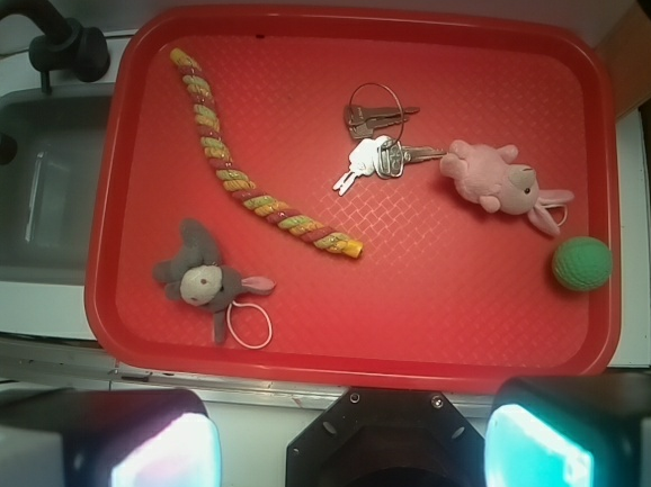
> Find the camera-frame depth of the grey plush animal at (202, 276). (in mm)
257mm
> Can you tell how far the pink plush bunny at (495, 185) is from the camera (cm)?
27.1cm
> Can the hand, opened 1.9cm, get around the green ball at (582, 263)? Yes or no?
No
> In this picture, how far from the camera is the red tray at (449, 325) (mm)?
287mm
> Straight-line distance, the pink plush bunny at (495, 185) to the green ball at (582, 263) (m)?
0.086m
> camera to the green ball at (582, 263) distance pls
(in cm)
26.4cm
